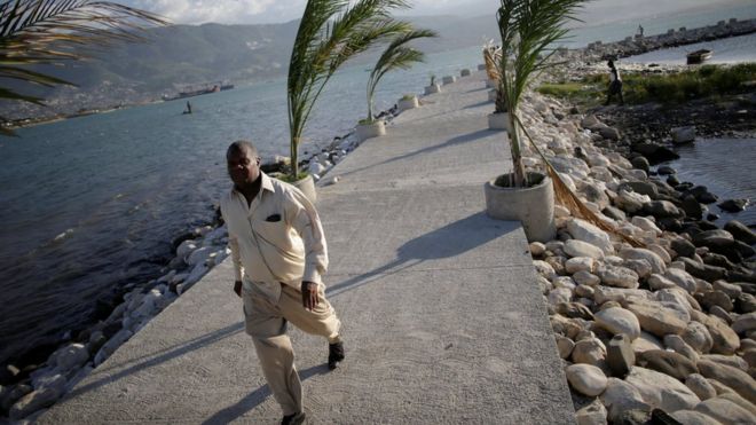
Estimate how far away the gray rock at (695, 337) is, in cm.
401.2
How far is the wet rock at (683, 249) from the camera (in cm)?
607.8
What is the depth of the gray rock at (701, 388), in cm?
336.5
